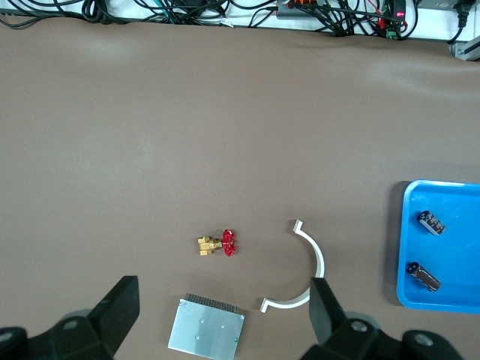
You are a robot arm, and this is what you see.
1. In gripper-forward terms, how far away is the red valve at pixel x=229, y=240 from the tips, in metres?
0.390m
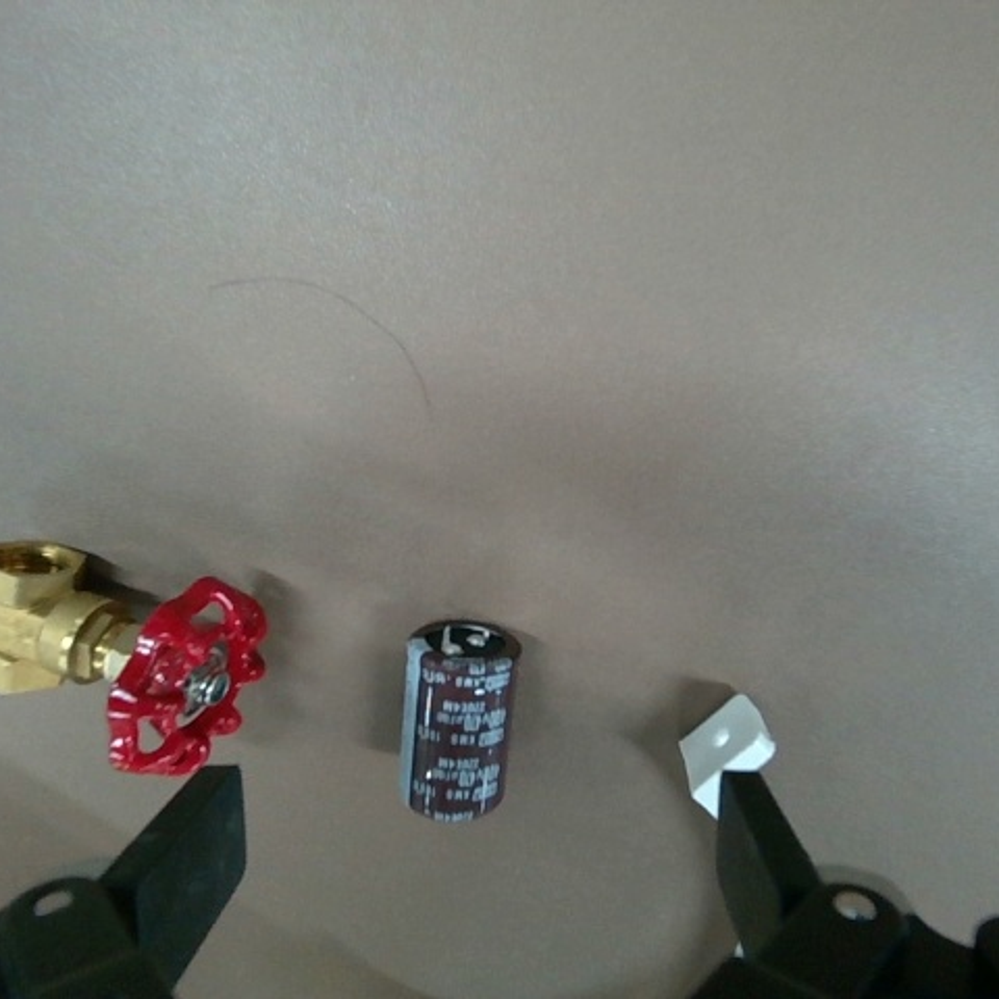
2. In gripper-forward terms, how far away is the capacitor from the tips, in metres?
0.041m
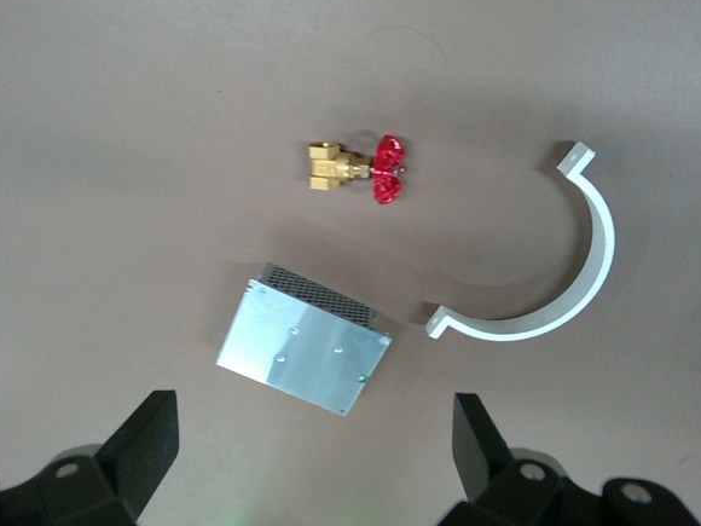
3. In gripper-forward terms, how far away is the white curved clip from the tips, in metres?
0.236m
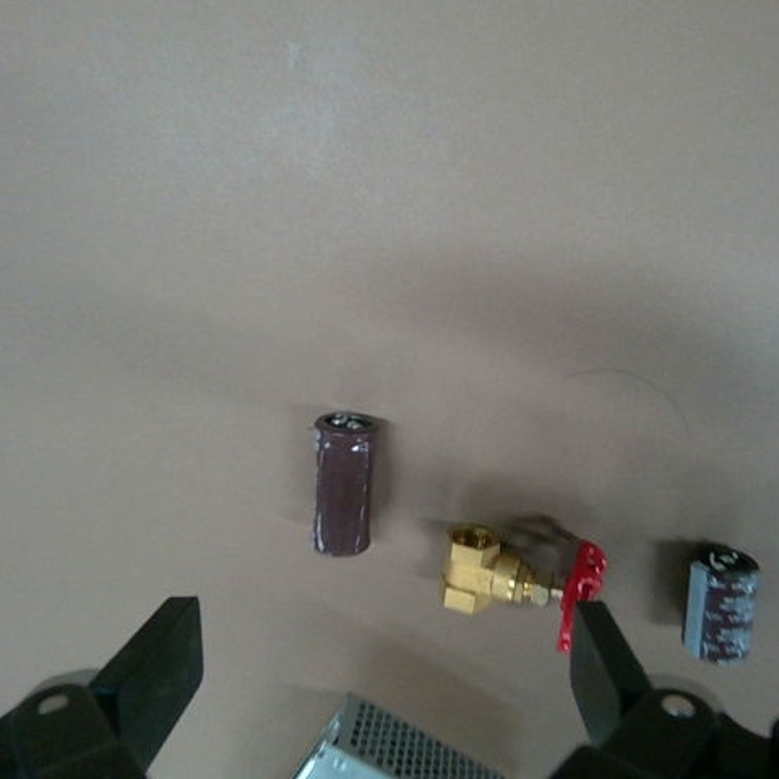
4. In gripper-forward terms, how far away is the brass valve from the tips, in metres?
0.124m
